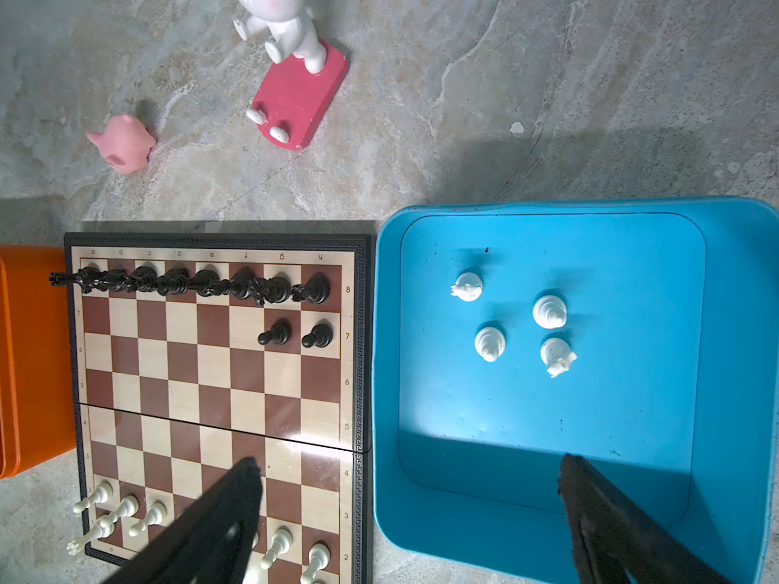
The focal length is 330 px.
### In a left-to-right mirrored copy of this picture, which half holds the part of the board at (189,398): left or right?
right

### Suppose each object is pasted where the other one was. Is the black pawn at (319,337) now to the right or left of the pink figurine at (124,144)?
left

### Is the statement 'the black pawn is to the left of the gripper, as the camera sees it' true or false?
true

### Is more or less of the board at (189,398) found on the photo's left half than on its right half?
more

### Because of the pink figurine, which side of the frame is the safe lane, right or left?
right

